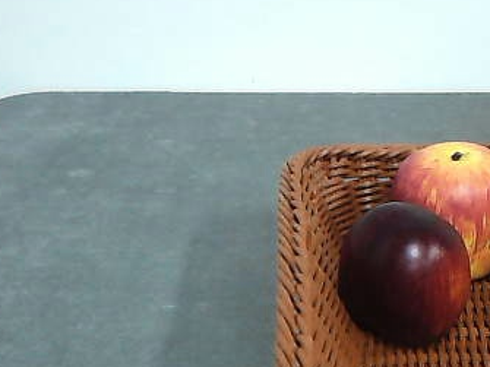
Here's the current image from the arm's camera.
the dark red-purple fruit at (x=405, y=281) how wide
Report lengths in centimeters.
My estimate is 6 cm.
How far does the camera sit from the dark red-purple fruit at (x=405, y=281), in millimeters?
I'd estimate 295 mm.
